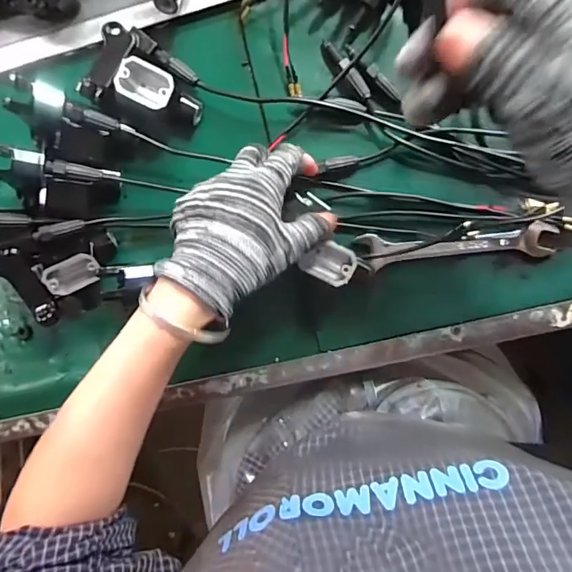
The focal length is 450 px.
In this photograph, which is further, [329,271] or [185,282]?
[329,271]

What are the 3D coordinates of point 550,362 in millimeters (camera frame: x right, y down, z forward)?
(282, 81, 479)

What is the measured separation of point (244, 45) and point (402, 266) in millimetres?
204

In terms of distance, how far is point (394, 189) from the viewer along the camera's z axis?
1.096ft

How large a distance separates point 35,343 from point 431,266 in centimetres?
33.0

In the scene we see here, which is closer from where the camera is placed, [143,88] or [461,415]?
[143,88]

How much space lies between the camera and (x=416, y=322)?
13.56 inches

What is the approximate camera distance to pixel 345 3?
32.0cm

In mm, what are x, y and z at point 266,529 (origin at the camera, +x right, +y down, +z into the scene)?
(-11, 137, 253)

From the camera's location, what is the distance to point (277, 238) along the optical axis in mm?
263

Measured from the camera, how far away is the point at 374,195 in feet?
1.10

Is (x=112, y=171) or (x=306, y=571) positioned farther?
(x=112, y=171)

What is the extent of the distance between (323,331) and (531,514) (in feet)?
0.58

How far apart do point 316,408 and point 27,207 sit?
283 millimetres

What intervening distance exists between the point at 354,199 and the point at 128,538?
28.2 centimetres

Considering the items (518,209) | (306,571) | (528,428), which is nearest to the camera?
(306,571)

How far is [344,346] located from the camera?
35.5 cm

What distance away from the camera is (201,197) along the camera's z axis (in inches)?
10.73

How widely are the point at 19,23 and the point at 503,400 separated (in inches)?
20.11

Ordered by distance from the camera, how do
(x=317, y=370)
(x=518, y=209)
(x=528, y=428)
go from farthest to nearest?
1. (x=528, y=428)
2. (x=317, y=370)
3. (x=518, y=209)

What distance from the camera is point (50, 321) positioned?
0.34 meters

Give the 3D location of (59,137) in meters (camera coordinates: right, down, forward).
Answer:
(-0.163, -0.107, 0.325)

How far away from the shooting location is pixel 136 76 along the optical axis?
323mm
